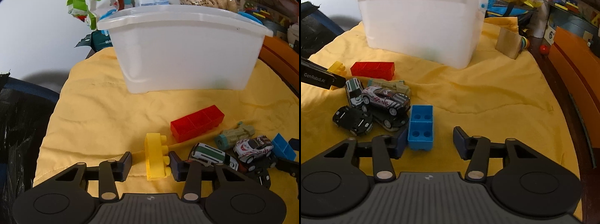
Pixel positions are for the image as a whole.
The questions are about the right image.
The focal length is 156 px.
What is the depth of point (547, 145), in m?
0.146
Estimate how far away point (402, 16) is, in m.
0.244
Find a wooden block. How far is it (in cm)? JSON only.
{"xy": [509, 43], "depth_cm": 31.0}
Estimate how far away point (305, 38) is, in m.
0.656
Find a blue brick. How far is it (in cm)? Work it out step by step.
Location: (421, 127)
Endpoints: (408, 127), (433, 128)
Size in pixels = sqrt((433 - 408)^2 + (128 - 127)^2) = 25 px
Real size ≈ 2.2 cm
Distance from the camera = focal length * real size / size in pixels = 156 * 2.2 / 25 = 13.7 cm
